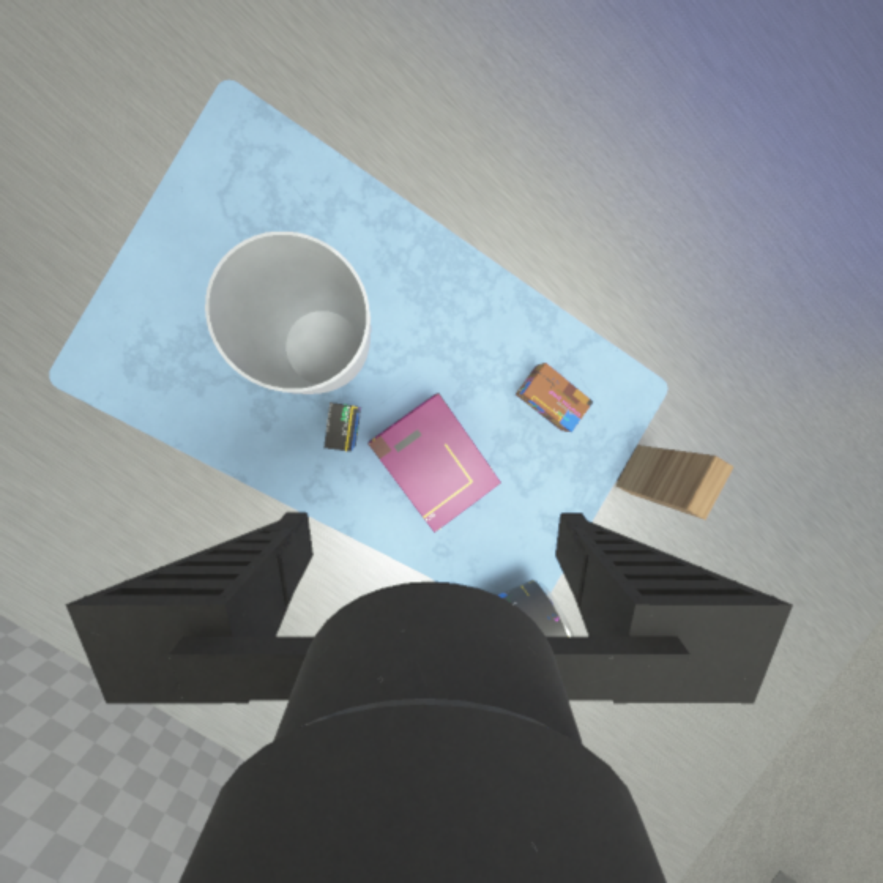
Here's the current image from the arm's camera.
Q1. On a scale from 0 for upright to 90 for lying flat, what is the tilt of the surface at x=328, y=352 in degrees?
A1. 90

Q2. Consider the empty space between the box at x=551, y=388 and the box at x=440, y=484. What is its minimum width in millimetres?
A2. 59

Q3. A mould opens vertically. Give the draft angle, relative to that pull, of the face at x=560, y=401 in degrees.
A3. 90

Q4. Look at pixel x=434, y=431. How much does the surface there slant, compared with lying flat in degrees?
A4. 0

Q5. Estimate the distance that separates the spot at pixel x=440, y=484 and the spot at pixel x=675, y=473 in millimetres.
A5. 187

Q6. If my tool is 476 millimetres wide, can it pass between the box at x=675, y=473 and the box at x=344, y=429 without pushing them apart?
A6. Nope

